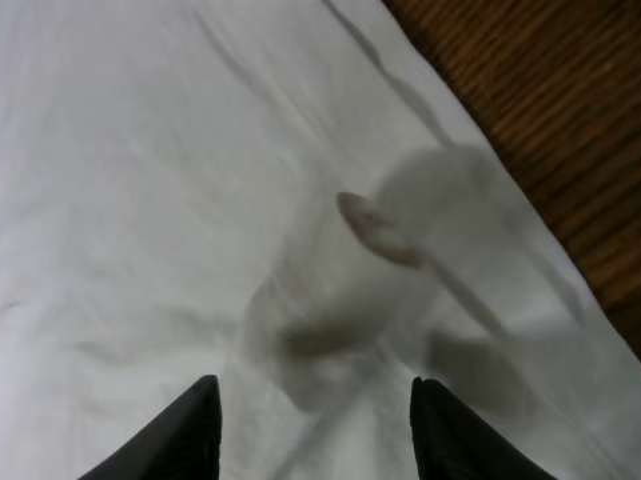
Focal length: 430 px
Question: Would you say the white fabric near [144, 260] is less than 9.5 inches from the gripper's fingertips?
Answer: yes

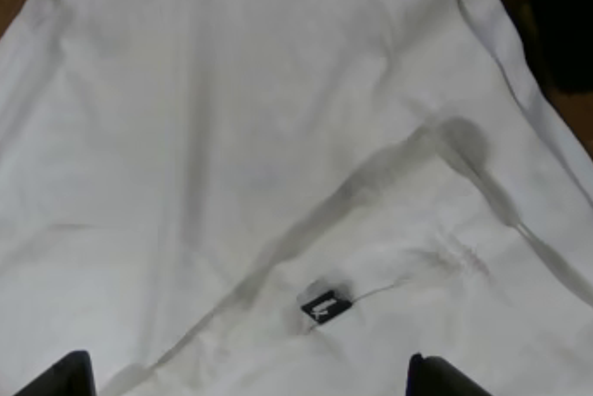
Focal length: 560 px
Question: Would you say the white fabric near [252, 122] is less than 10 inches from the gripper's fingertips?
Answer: yes

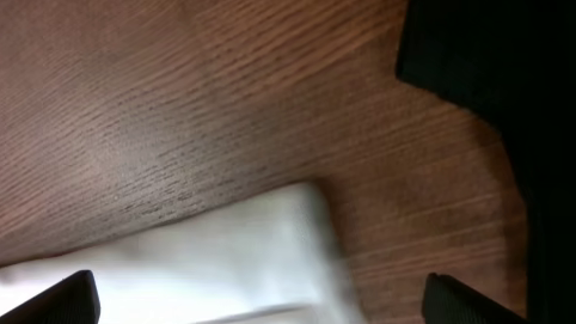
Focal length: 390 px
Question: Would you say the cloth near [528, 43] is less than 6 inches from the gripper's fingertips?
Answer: yes

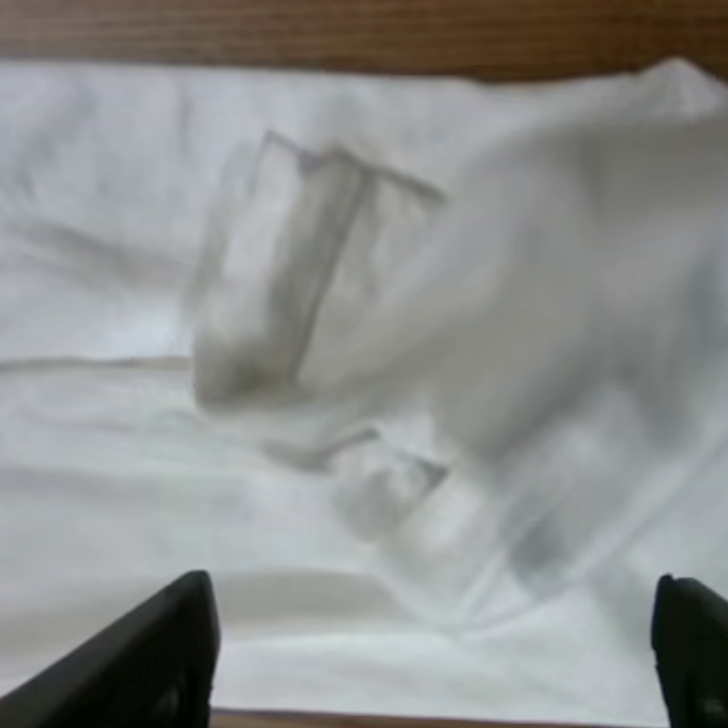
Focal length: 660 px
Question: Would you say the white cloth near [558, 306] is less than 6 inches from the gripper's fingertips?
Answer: yes

